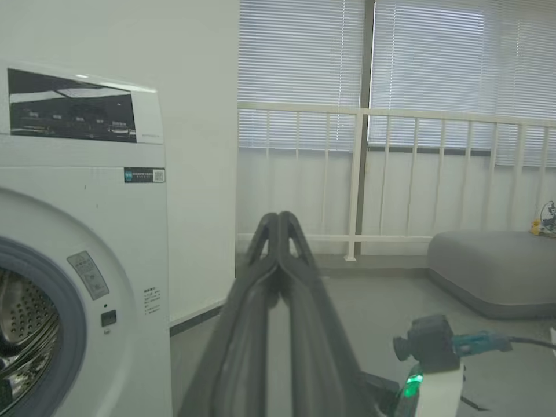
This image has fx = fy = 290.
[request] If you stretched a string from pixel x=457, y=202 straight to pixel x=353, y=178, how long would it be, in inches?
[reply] Between pixel x=457, y=202 and pixel x=353, y=178, the distance is 31.0 in.
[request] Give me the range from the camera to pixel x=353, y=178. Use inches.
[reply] From the lens, pixel x=353, y=178 is about 77.2 in away.
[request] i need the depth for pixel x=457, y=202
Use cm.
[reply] The camera is separated from pixel x=457, y=202 by 196.7 cm.
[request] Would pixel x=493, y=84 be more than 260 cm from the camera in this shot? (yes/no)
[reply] No.
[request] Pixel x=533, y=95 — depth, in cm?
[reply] In this image, the depth of pixel x=533, y=95 is roughly 180.1 cm.
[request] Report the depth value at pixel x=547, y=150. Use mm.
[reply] The z-distance from the camera to pixel x=547, y=150 is 1855 mm.
